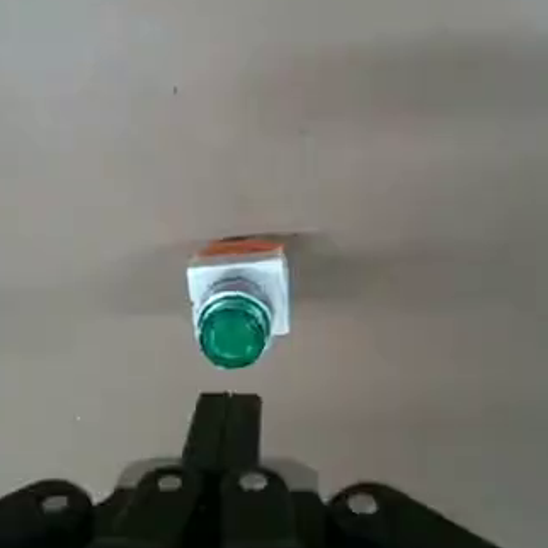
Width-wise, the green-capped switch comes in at 0.025 meters.
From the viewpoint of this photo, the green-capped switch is 0.218 meters away.
